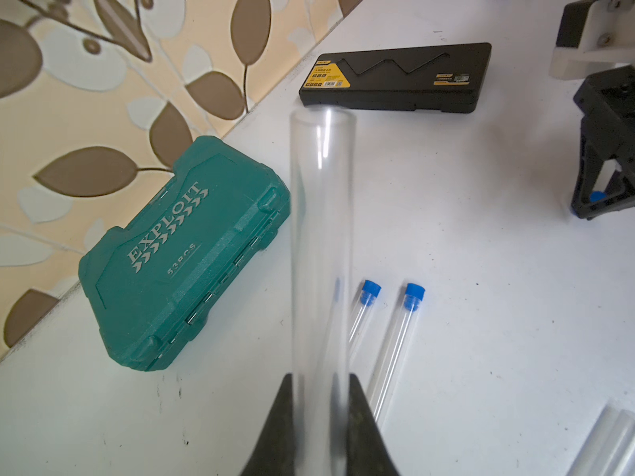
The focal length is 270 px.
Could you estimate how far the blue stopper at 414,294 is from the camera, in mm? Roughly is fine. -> 233mm
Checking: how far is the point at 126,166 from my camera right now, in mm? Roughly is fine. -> 407mm
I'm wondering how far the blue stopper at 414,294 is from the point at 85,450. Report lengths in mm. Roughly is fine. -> 369mm
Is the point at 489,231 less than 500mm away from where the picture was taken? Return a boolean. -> True
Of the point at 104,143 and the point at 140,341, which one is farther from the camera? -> The point at 104,143
